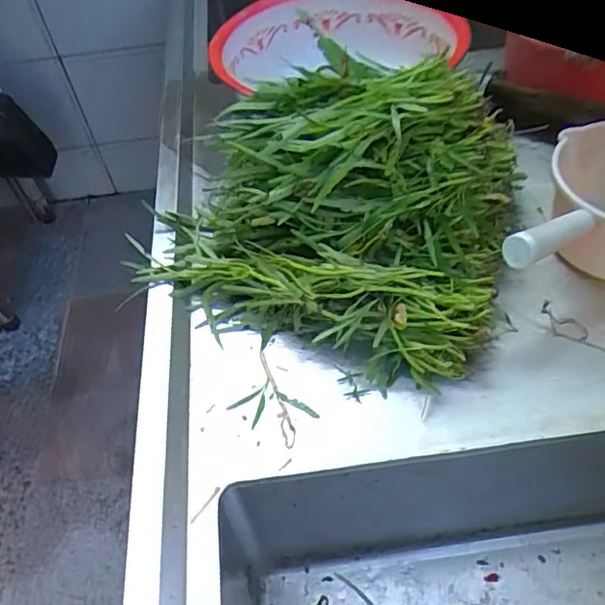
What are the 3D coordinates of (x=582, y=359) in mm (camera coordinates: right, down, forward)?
(297, 61, 611)

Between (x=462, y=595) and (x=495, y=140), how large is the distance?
0.562 meters

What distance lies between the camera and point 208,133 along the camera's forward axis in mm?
755

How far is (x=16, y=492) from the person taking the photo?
140.5 centimetres

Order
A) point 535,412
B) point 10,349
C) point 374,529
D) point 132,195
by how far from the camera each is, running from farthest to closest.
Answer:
point 132,195, point 10,349, point 374,529, point 535,412

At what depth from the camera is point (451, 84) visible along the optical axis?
613 mm

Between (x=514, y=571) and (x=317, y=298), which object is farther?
(x=514, y=571)

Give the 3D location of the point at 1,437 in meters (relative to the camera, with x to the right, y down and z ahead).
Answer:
(-0.787, 0.353, 1.502)

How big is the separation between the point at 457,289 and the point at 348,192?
0.512ft

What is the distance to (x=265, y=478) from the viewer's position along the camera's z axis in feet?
1.820

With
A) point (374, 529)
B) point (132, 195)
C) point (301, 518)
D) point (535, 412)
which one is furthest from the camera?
point (132, 195)

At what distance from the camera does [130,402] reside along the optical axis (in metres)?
1.466

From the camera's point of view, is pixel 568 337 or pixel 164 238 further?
pixel 164 238

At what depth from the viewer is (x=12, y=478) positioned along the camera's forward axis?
141.8 centimetres

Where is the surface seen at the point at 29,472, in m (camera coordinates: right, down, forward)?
(-0.678, 0.423, 1.427)

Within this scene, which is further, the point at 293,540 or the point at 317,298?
the point at 293,540

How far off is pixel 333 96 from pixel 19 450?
1.247 meters

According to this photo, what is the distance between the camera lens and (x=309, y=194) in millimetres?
622

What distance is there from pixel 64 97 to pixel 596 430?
71.36 inches

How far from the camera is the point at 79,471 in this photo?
1413 millimetres

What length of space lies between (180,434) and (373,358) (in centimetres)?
21.0

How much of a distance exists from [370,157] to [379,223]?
7.5cm

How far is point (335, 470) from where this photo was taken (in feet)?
1.833
